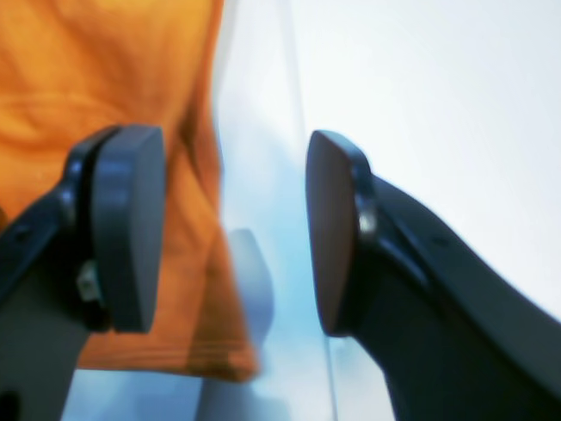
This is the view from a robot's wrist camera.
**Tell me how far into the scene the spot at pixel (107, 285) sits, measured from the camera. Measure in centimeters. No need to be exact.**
9 cm.

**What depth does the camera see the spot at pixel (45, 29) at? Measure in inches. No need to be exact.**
7 in.

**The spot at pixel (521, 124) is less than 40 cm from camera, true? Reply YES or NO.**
YES.

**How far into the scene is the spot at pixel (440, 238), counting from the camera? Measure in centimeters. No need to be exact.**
8 cm.

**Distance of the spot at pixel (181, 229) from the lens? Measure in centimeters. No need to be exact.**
18 cm.

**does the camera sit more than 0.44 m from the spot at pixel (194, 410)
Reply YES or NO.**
NO.

